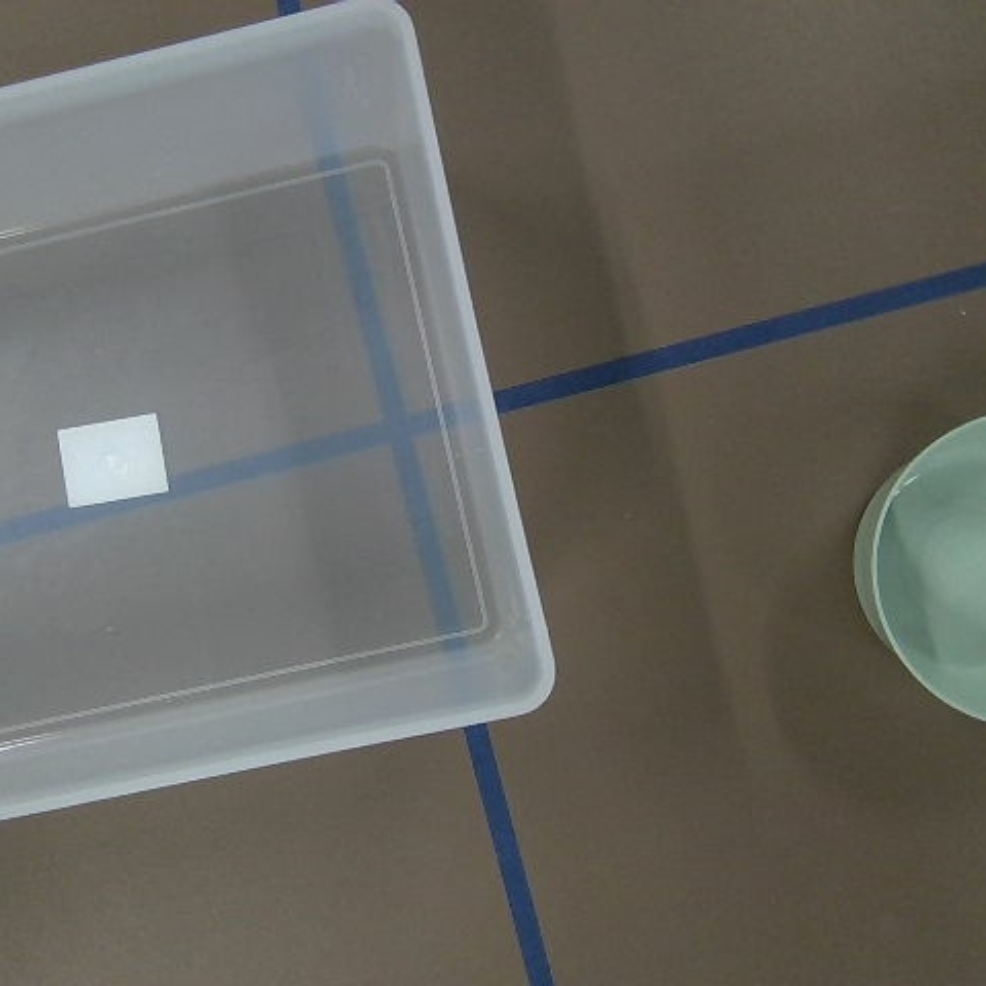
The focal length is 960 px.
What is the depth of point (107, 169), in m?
0.391
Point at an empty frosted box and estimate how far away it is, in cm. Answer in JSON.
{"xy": [122, 452], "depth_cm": 41.9}
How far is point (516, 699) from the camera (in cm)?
31.1
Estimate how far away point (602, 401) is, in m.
0.409
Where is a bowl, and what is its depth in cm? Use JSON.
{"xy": [966, 596], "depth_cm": 39.9}
